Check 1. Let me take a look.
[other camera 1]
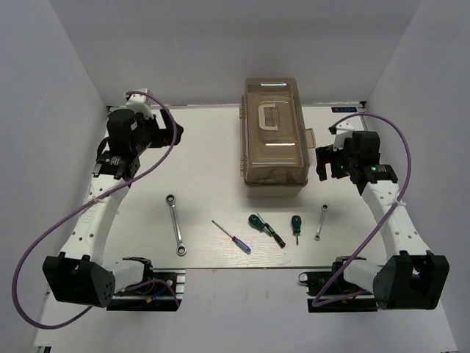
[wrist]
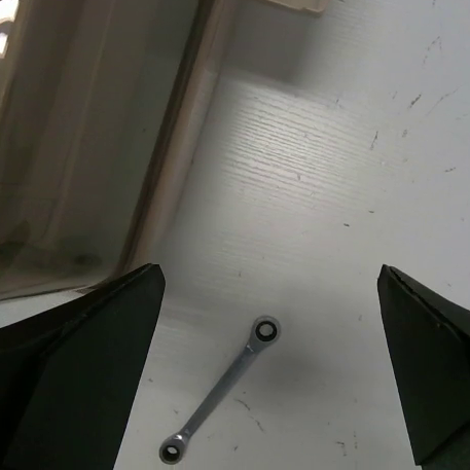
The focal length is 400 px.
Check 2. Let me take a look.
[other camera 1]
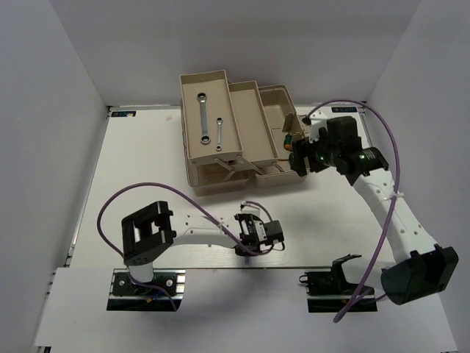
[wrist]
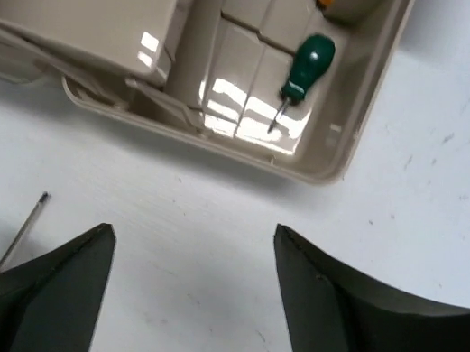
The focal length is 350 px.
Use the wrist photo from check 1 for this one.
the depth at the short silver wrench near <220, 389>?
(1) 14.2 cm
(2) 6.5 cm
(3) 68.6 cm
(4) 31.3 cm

(4) 31.3 cm

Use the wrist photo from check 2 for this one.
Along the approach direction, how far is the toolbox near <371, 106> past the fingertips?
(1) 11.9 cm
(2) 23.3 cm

(1) 11.9 cm

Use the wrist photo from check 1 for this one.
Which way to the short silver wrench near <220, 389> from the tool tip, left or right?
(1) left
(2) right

(1) left

